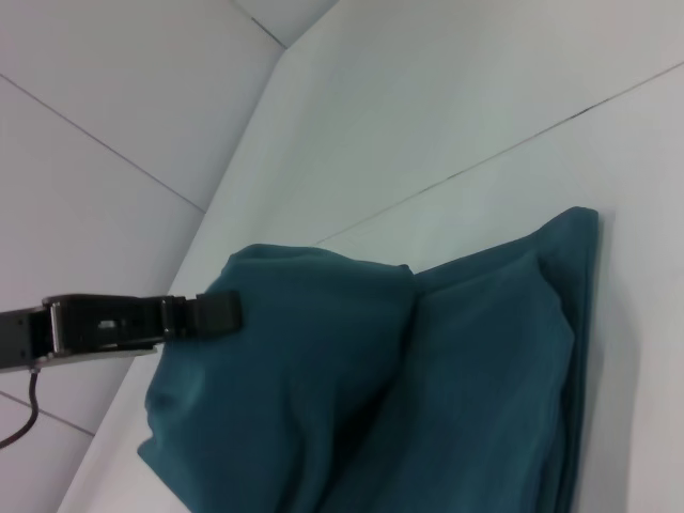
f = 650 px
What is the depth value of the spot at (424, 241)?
The spot at (424, 241) sits about 0.48 m away.
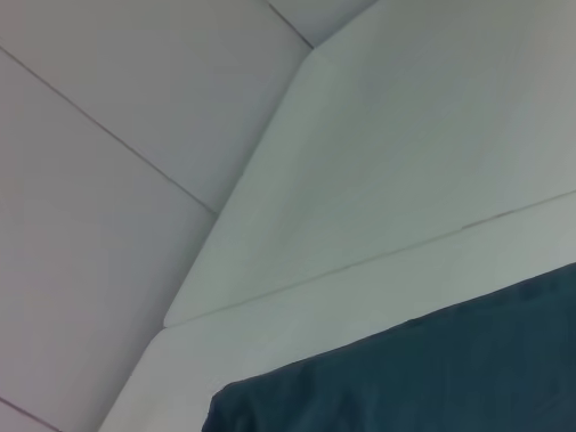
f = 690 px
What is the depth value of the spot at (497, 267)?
The spot at (497, 267) sits about 0.46 m away.
